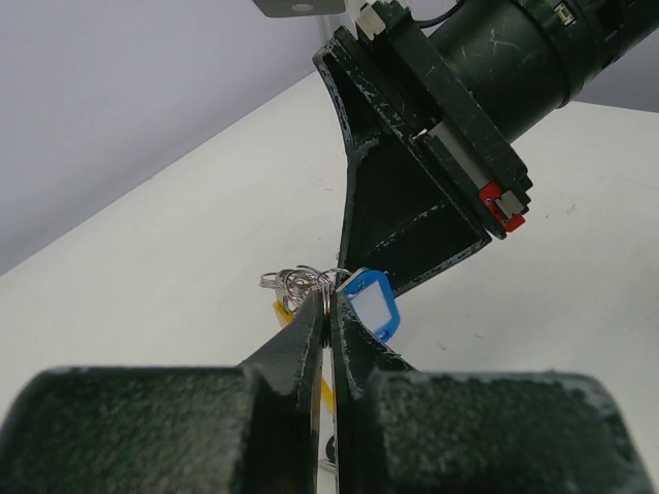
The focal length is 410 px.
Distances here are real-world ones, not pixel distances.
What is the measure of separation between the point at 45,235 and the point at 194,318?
331 mm

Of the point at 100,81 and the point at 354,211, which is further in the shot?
the point at 100,81

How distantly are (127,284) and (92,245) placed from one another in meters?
0.12

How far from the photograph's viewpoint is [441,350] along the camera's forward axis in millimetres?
320

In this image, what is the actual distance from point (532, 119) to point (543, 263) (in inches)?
9.22

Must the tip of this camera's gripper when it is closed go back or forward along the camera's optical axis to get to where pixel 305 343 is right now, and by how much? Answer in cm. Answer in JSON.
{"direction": "back", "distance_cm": 5.5}

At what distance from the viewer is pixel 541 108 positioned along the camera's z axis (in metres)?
0.16

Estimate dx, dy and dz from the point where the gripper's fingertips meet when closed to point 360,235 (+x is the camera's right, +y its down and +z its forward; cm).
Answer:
(1.4, -2.5, 3.2)

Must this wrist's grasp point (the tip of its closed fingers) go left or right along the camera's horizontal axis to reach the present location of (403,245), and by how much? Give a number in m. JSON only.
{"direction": "right", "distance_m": 0.032}

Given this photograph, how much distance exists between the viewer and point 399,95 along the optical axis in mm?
150

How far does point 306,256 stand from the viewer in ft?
1.40

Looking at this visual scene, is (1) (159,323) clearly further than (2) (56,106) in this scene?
No

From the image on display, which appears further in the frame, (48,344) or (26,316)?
(26,316)

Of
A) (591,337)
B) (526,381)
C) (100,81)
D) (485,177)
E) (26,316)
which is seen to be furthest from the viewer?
(100,81)

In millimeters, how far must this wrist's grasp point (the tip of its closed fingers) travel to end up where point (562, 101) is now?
121

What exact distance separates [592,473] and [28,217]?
677 mm

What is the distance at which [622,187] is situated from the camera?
396 millimetres

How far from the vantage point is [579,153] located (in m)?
0.45

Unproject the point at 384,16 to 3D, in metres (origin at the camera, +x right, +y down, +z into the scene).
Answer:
(0.018, -0.077, 0.132)

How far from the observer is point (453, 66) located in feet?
0.48

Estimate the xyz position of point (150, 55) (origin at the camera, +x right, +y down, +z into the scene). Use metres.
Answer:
(-0.261, -0.285, 0.582)

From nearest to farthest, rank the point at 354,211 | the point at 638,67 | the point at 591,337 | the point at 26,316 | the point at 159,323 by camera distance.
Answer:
the point at 354,211
the point at 591,337
the point at 159,323
the point at 26,316
the point at 638,67

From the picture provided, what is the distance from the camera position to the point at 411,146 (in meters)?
0.15

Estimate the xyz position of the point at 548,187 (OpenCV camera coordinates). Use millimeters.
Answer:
(228, -66, 419)

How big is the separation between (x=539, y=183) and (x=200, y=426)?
46.5cm

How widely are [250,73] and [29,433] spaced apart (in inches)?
29.99

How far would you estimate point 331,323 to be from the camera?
0.373 feet
